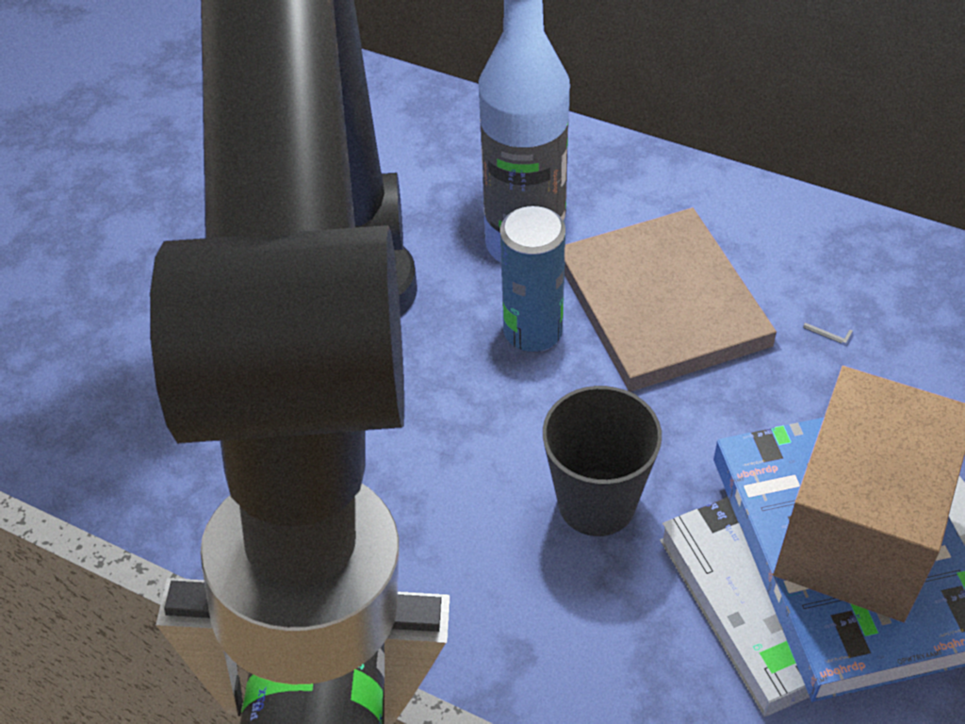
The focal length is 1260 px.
Depth of the spot at (806, 607) minus depth of the spot at (286, 165)? No need to be exact. Reply in plain English.
Along the optical axis, the spot at (806, 607) lies beyond the spot at (286, 165) by 47 centimetres.
What distance is the cup at (600, 451) from the camera at? No need to be exact. Reply in plain English.
The picture puts the cup at (600, 451) at a depth of 101 centimetres.
What is the depth value of the box at (664, 299)? No need to be exact. Reply in plain English.
The box at (664, 299) lies at roughly 112 centimetres from the camera.
Depth of the can at (532, 278) from the viewer? No need to be exact. Reply in plain English.
Along the camera's viewing axis, the can at (532, 278) is 103 centimetres out.
